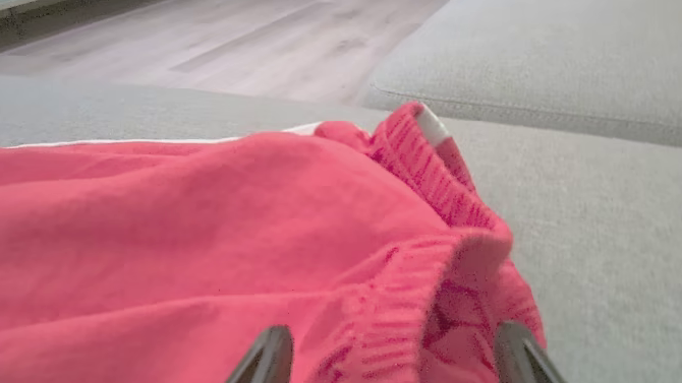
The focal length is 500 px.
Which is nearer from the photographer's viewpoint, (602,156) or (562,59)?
(602,156)

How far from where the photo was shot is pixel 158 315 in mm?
150

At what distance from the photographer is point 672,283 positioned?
193 millimetres

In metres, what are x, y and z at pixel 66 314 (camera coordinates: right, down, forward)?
(-0.095, 0.043, 0.176)

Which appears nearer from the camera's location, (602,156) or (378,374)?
(378,374)

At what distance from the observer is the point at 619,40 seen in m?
0.601

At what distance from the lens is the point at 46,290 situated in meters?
0.181

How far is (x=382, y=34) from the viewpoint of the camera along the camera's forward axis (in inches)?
86.81

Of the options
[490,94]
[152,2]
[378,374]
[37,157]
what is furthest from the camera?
[152,2]

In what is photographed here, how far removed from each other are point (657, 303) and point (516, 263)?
5.7 centimetres

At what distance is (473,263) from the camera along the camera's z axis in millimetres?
150

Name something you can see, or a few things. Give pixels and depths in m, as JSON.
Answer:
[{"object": "elastic waistband", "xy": [395, 340], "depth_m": 0.109}]

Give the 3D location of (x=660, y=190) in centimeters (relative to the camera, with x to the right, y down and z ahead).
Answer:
(17.5, -0.2, 26.6)

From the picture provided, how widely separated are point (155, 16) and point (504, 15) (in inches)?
85.42

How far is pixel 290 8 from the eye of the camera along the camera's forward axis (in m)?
2.648

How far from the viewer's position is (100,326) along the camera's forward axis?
0.496 feet

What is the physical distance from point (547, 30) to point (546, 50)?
70mm

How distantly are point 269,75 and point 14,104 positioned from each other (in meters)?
1.366
